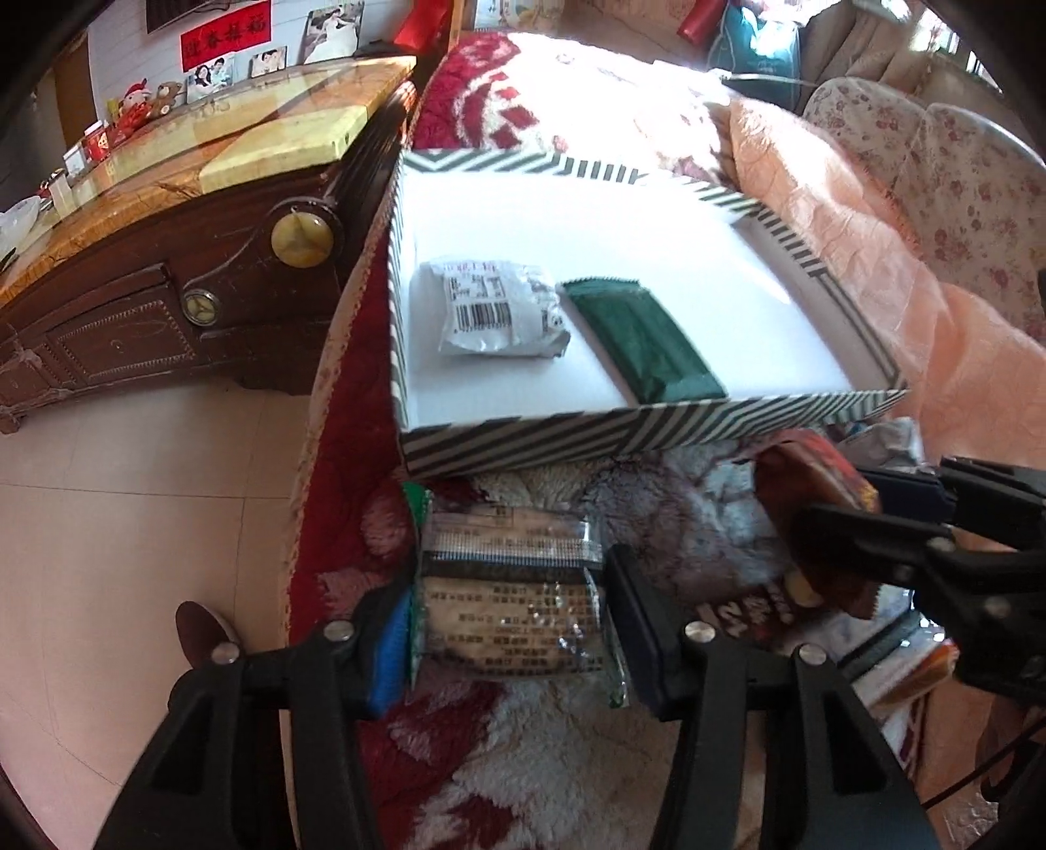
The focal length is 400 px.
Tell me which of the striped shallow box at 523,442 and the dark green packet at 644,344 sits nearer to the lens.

the striped shallow box

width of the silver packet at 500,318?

5.0 centimetres

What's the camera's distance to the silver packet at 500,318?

15.7 centimetres

